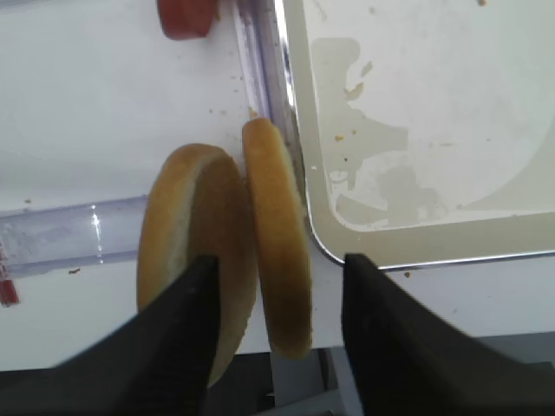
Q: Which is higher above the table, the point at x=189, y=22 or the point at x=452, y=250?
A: The point at x=189, y=22
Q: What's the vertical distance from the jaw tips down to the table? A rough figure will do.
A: ~10 cm
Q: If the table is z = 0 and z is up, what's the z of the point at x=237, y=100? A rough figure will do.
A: ~0 cm
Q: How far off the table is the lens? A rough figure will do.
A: ~21 cm
